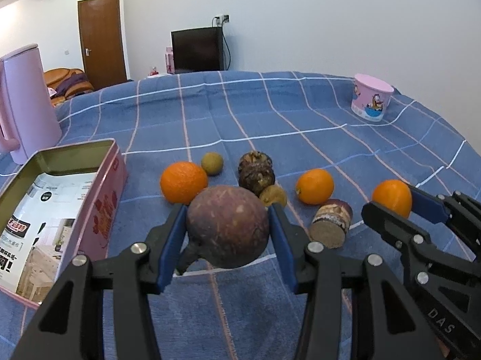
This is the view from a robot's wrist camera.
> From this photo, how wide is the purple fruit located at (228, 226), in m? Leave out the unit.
0.043
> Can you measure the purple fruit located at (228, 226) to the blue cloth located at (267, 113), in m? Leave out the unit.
0.324
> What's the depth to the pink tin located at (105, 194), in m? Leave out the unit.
0.171
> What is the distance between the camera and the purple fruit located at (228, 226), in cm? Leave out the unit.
9.4
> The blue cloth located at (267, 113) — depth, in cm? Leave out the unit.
38.8
